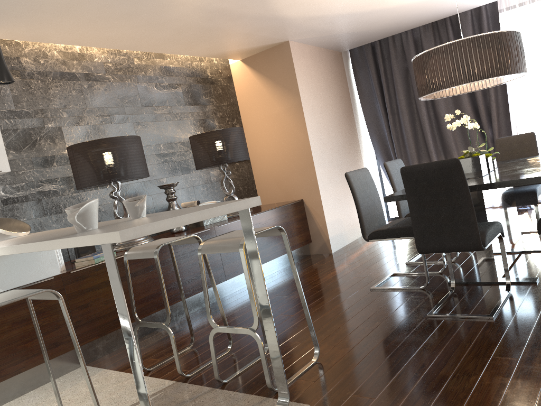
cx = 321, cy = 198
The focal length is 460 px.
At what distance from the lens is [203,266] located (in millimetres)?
2487

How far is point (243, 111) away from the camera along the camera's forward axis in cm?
585

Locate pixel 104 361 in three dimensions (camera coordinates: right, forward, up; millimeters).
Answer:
(-1556, 3333, -1168)

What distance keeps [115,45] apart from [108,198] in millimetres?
1408

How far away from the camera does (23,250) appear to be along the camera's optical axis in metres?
2.07

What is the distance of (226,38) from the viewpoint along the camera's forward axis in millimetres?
4725

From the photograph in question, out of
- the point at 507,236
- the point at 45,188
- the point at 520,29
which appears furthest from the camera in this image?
the point at 520,29

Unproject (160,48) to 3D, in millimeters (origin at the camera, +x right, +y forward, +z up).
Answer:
(-1599, 4614, 1488)

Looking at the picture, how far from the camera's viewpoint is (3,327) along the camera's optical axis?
2.92 meters

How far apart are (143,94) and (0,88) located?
1305mm

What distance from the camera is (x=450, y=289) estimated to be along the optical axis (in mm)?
3302

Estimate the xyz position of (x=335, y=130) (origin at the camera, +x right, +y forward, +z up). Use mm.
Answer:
(175, 5957, 872)

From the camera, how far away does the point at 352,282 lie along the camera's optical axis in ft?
13.4

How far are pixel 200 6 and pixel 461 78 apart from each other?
2.13 metres

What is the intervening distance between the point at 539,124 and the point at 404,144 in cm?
169

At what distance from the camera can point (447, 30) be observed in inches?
232

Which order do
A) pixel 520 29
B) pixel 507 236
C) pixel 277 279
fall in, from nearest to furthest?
pixel 507 236
pixel 277 279
pixel 520 29

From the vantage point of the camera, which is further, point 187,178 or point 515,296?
point 187,178

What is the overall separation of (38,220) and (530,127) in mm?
5476

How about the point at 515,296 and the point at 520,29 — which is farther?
the point at 520,29

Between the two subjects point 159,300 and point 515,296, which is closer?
point 515,296

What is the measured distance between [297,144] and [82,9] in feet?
8.76

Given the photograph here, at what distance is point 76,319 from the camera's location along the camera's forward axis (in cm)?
329
